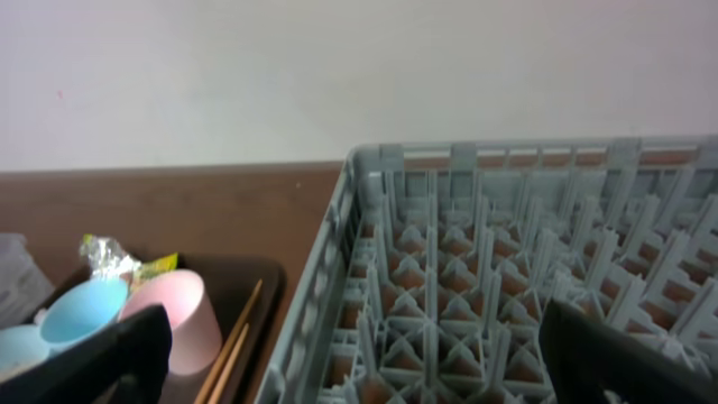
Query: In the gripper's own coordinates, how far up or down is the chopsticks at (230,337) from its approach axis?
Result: The gripper should go 22.1cm down.
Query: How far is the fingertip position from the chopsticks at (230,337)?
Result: About 33.8cm straight-line.
